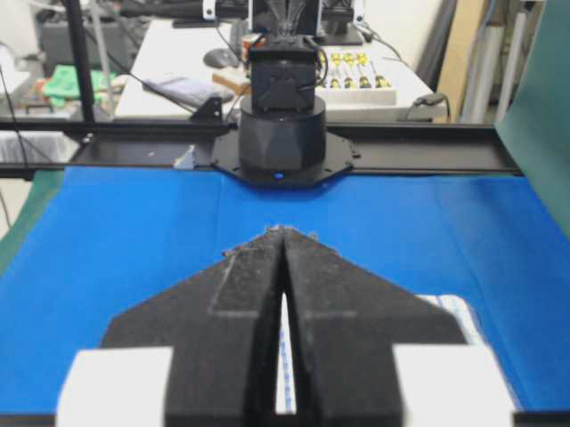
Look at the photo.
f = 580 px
Operator: How much distance lies between point x=404, y=172 and point x=358, y=106, point to point (millimetres)?
Robot: 311 mm or so.
Operator: please estimate depth for point x=50, y=259
[millimetres]
Robot: Roughly 640 mm.
Operator: Any idea how far point x=50, y=259 is from point x=105, y=165 (millimetres)?
Robot: That's roughly 235 mm.
Operator: How far off is point x=557, y=377 from whoever took this picture (millimetres)?
Robot: That's 497 mm.
Operator: distance from camera to point x=105, y=165 (millimetres)?
Robot: The depth is 840 mm.
